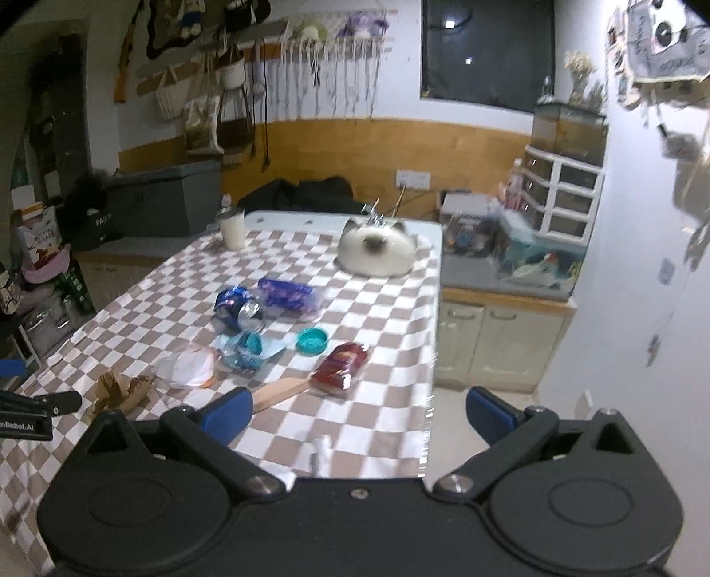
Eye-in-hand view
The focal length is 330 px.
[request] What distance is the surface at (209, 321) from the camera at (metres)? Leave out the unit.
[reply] 0.56
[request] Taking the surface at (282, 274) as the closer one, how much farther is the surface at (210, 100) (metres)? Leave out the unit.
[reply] 0.69
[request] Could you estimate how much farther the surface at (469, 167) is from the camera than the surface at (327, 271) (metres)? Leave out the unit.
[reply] 0.70
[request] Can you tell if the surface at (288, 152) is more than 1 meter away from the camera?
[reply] Yes
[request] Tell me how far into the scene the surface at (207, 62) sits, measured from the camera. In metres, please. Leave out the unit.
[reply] 1.32
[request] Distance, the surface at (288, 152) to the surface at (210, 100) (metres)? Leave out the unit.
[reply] 0.57
